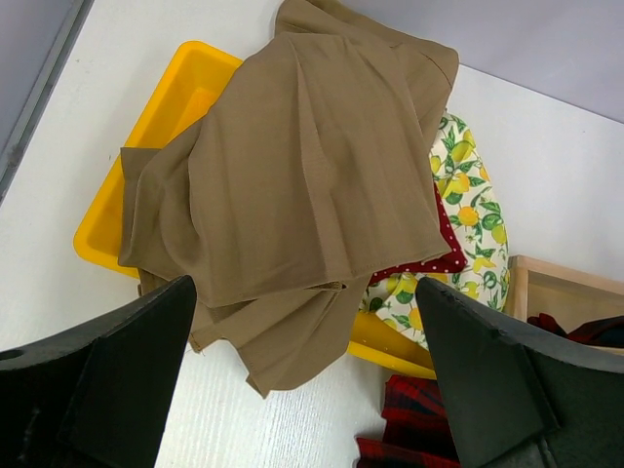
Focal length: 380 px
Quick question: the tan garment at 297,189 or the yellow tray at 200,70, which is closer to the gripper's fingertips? tan garment
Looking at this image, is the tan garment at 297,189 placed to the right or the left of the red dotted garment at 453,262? left
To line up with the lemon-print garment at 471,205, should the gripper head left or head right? right
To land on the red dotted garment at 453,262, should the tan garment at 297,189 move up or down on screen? down
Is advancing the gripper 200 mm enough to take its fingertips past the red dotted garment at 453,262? yes
